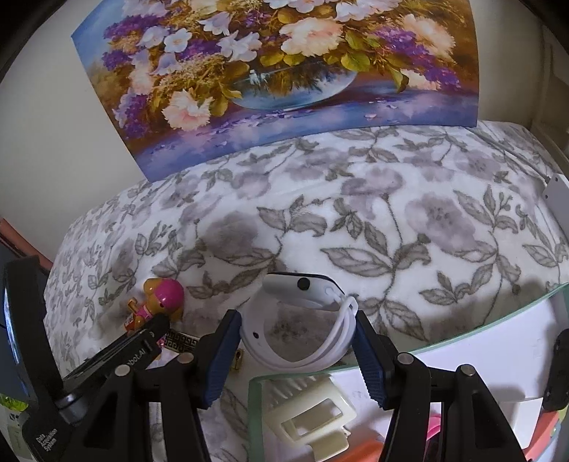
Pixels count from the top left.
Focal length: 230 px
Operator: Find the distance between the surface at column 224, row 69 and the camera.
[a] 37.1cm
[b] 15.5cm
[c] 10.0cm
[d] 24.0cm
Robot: d
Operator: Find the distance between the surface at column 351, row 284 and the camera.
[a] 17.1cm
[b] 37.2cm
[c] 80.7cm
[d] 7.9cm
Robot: a
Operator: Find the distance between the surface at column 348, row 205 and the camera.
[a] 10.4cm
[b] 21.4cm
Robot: b
